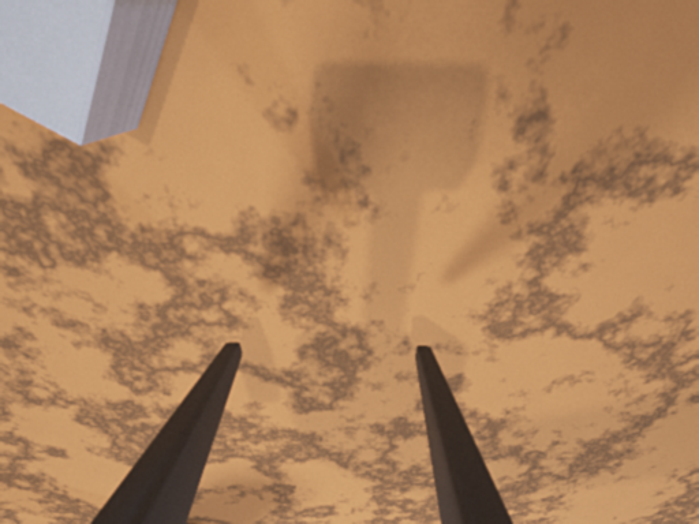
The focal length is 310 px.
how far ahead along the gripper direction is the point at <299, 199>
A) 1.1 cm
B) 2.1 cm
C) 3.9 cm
B

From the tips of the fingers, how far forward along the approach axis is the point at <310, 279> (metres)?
0.021 m

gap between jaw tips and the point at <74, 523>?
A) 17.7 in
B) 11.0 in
B

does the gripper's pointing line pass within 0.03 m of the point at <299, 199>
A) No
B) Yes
A

